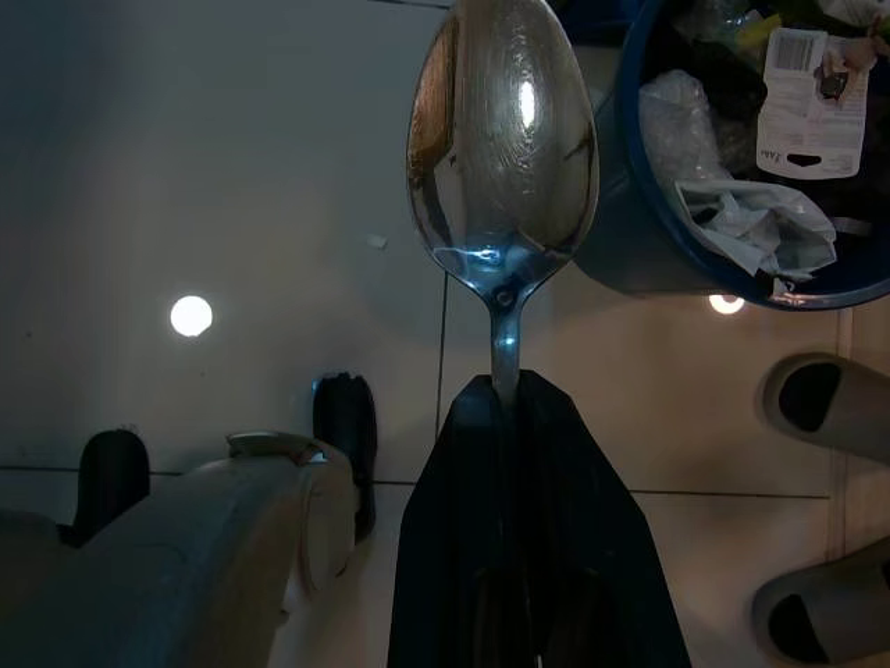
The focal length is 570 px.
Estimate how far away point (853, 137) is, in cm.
39.6
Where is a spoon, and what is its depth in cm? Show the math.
Location: (504, 138)
Edge pixels: (409, 201), (597, 201)
Size in pixels = 597 - 409 = 188 px
Real size: about 4.1 cm
Distance = focal length * real size / size in pixels = 570 * 4.1 / 188 = 12.4 cm
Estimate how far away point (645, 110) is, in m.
0.376
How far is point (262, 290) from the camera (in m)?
0.616
